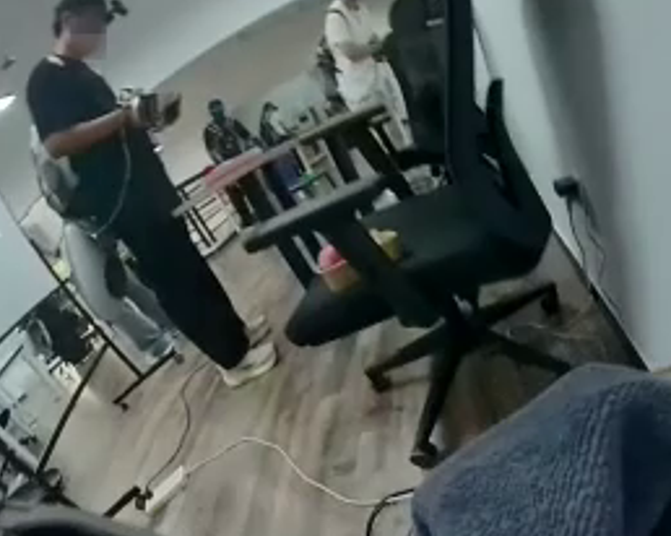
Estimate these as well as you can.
Operator: I want to know how far point 477,209 is from the camera.
[1] 1459 millimetres [2] 678 millimetres [3] 147 millimetres [4] 315 millimetres
Robot: 2
Operator: Along the optical axis, what's the offset from point 521,206 to point 417,154?
[1] 680 millimetres [2] 334 millimetres [3] 1384 millimetres [4] 2816 millimetres
Robot: 3
Operator: In terms of distance to the camera, which is greater: point 433,297 or point 568,271?
[1] point 433,297 [2] point 568,271
Robot: 2
Operator: Please compute the straight-line distance between point 433,297 and point 531,323.
[1] 555 millimetres [2] 355 millimetres
Robot: 1
Operator: I want to know how far point 362,407 is from point 477,209.
[1] 1374 millimetres [2] 802 millimetres [3] 468 millimetres
Robot: 2
Operator: What's the straight distance from point 521,206 over to point 417,154?
[1] 990 millimetres [2] 671 millimetres [3] 1462 millimetres [4] 454 millimetres
Robot: 3
Operator: Range to point 362,407?
[1] 1771 millimetres [2] 1240 millimetres [3] 2531 millimetres [4] 3617 millimetres
Robot: 2
